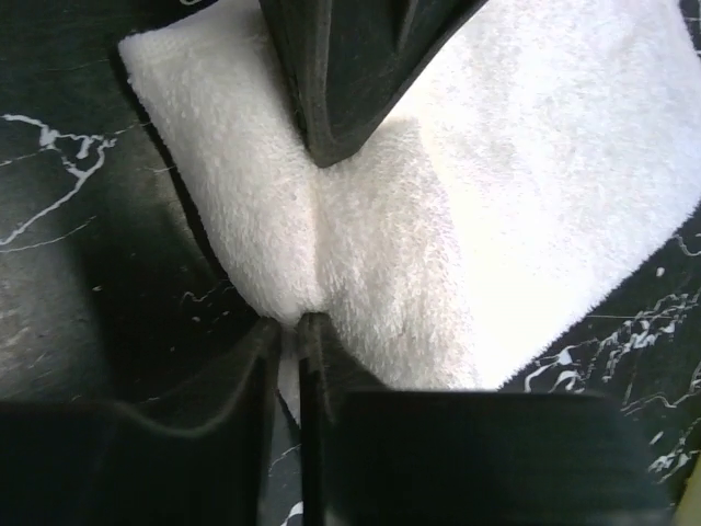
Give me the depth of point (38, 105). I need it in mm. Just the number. 113
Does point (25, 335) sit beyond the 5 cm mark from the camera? yes
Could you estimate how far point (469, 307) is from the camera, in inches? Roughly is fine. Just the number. 6
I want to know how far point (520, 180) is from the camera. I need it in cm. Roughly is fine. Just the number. 17
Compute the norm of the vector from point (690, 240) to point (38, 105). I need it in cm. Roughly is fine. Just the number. 30
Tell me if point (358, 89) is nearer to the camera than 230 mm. yes
